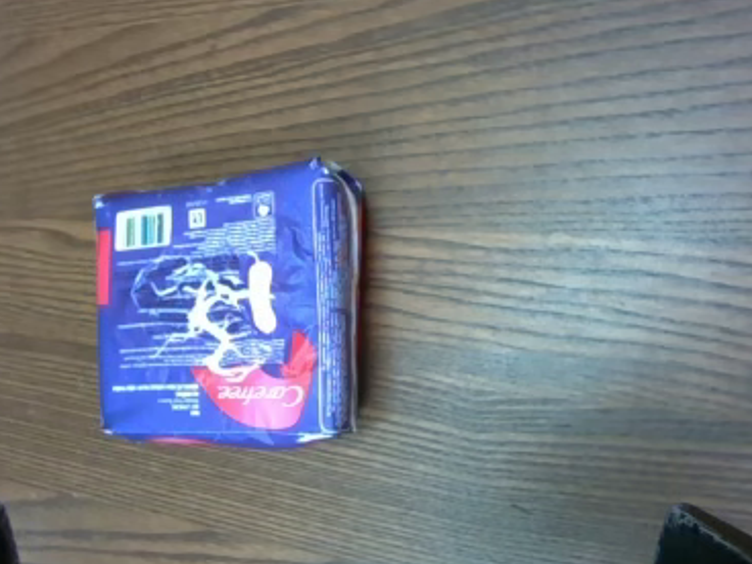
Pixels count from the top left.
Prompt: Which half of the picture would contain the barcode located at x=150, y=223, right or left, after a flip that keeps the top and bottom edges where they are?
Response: Right

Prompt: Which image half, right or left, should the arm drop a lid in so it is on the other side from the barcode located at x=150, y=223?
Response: Right

